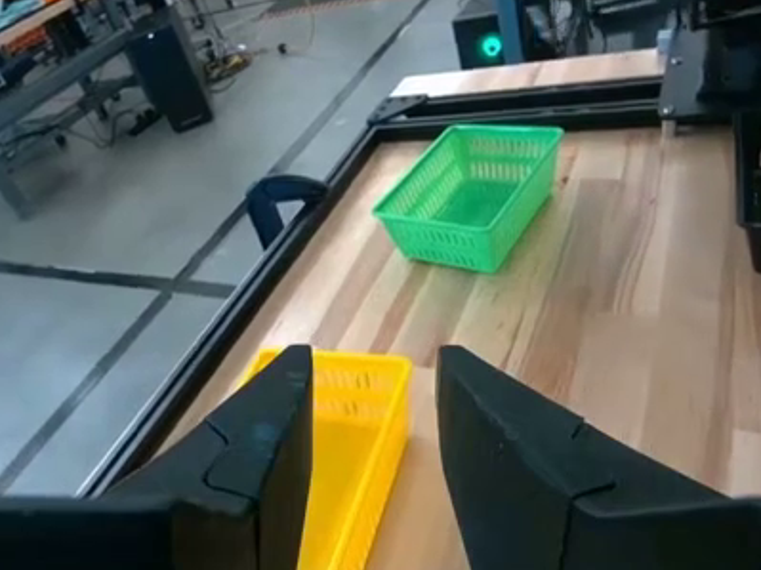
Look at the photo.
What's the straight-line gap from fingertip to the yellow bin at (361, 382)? It's 297 mm.
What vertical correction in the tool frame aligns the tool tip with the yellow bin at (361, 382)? You'd move 150 mm down.
